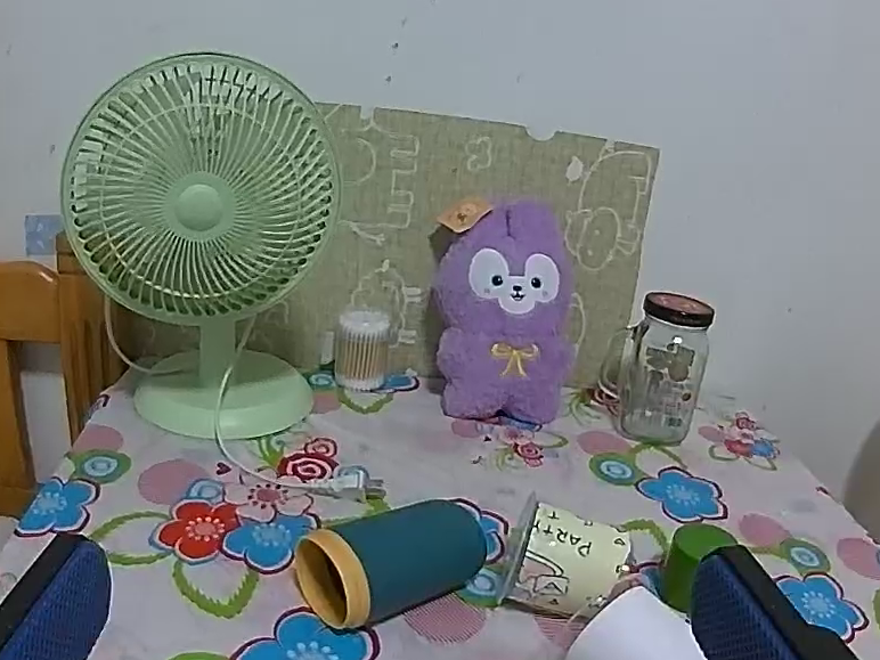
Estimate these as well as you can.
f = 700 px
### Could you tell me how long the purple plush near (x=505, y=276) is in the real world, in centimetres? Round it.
21 cm

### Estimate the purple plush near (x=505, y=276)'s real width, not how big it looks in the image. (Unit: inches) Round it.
5 in

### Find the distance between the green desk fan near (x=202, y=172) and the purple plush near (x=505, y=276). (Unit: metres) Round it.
0.32 m

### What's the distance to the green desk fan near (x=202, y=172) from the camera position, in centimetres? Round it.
48 cm

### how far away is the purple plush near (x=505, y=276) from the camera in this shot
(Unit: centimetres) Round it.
67 cm

